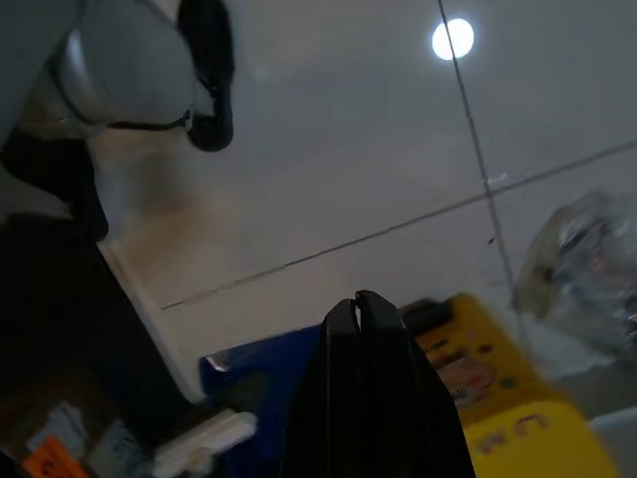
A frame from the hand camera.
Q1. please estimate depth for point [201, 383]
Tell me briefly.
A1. It's roughly 28.4 inches from the lens.

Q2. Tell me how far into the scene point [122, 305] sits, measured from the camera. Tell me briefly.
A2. 26.9 inches, roughly.

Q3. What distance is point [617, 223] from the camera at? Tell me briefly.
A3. It's roughly 24.3 inches from the lens.

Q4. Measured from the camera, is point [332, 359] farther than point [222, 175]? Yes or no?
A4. no

